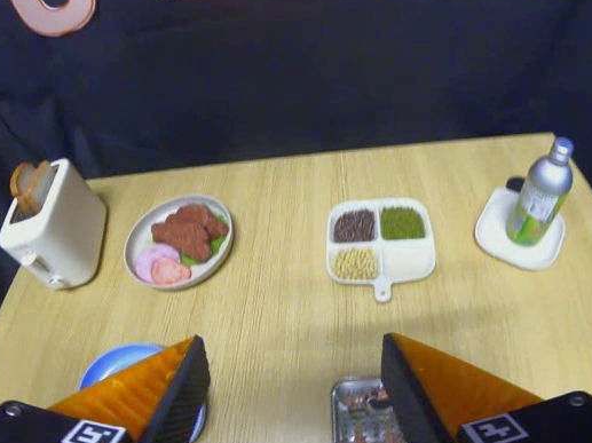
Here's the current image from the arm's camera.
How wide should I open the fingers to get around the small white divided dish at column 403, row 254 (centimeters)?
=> 15.8 cm
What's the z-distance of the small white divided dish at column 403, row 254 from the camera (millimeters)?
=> 506 mm
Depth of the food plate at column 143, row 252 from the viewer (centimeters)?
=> 59.8 cm
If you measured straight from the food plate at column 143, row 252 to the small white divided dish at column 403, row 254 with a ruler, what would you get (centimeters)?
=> 42.1 cm
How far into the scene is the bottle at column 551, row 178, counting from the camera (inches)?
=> 14.4 in
